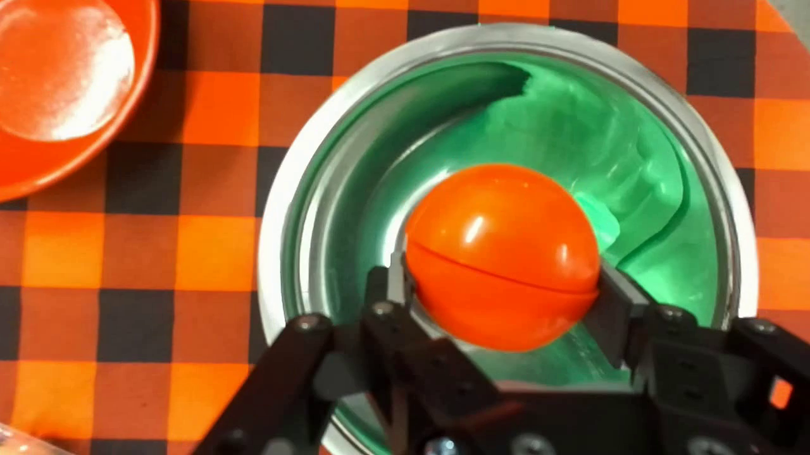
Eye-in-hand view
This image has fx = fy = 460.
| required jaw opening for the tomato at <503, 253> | 59 mm |
